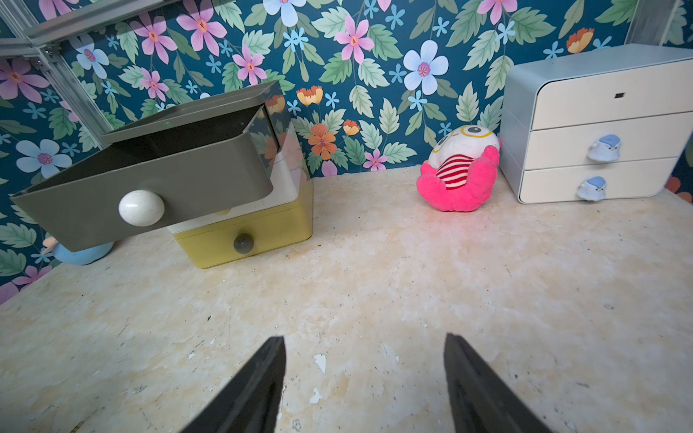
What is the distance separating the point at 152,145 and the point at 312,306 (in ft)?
0.944

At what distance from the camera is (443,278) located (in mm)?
300

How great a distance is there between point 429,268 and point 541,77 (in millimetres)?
269

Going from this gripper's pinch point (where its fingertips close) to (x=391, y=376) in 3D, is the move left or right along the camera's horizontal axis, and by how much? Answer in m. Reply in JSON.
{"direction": "right", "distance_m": 0.031}

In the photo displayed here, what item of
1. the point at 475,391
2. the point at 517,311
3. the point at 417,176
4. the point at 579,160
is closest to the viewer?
the point at 475,391

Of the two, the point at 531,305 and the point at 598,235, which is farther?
the point at 598,235

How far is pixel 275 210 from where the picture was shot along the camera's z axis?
0.371 metres

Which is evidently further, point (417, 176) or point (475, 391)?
point (417, 176)

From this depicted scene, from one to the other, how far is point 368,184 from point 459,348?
0.455 m

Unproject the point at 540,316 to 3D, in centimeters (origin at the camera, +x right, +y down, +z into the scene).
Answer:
(18.2, 9.8, 24.2)

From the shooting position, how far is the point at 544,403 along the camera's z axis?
19.0 centimetres

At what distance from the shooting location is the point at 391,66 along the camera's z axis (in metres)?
0.492

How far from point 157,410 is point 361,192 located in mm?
407

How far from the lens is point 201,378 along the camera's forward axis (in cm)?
26.0

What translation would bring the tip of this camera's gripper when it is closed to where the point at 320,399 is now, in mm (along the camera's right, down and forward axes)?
(-35, 111, 127)

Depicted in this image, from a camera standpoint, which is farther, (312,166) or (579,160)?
(312,166)

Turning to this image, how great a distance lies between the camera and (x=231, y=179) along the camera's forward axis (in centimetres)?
22.2

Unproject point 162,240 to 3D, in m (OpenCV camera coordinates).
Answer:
(-0.414, 0.057, 0.513)

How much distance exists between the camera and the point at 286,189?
1.177 feet

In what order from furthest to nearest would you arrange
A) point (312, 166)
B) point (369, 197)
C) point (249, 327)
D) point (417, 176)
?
point (312, 166)
point (417, 176)
point (369, 197)
point (249, 327)

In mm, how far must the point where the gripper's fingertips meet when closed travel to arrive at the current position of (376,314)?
194

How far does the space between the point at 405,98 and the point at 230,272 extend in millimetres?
460

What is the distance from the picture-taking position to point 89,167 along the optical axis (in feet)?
0.855

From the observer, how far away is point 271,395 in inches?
3.31

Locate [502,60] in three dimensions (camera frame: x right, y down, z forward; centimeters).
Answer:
(27.5, -26.6, 46.0)

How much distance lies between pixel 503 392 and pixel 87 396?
16.68 inches

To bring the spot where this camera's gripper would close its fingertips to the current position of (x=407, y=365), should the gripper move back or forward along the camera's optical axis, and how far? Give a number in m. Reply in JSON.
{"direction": "forward", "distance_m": 0.136}
